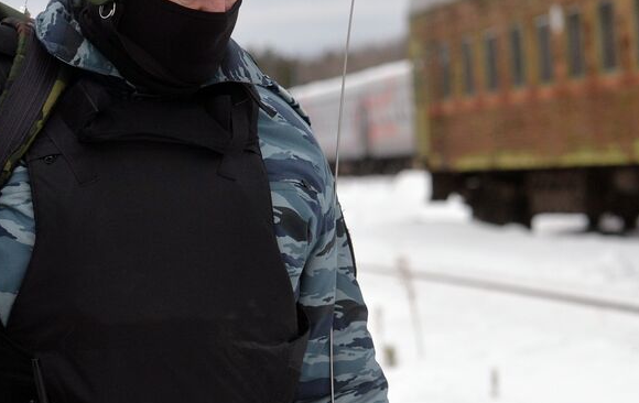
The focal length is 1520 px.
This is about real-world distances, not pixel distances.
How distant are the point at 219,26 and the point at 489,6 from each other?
66.5 feet

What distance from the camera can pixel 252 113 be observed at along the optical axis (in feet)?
8.52

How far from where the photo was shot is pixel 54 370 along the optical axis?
7.59 feet

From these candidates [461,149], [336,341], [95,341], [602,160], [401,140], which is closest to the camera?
[95,341]

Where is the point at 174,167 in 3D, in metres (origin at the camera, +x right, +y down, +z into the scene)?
(-0.23, -0.05, 2.45)

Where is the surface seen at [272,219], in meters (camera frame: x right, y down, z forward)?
(-0.08, 0.03, 2.52)

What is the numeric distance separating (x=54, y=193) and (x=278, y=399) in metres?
0.51

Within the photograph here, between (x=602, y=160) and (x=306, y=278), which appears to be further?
(x=602, y=160)

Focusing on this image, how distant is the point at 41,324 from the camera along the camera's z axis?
7.62ft

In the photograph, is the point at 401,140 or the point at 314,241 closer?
the point at 314,241

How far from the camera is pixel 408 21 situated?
84.5 feet

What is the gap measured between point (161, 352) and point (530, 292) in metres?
11.9

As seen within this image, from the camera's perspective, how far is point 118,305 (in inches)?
91.3

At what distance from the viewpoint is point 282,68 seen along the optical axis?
17.2 feet

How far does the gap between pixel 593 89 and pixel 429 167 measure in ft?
19.8

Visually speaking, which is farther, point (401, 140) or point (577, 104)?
point (401, 140)

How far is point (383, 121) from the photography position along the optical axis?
4946 centimetres

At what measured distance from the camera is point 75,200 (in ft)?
7.71

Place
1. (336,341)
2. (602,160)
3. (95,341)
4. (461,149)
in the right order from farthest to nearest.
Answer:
(461,149) > (602,160) > (336,341) > (95,341)

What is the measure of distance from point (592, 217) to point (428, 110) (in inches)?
191

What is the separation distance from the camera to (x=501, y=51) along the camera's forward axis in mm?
22170

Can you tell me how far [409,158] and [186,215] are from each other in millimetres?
47194

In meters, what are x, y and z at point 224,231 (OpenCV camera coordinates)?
(-0.15, 0.05, 2.44)
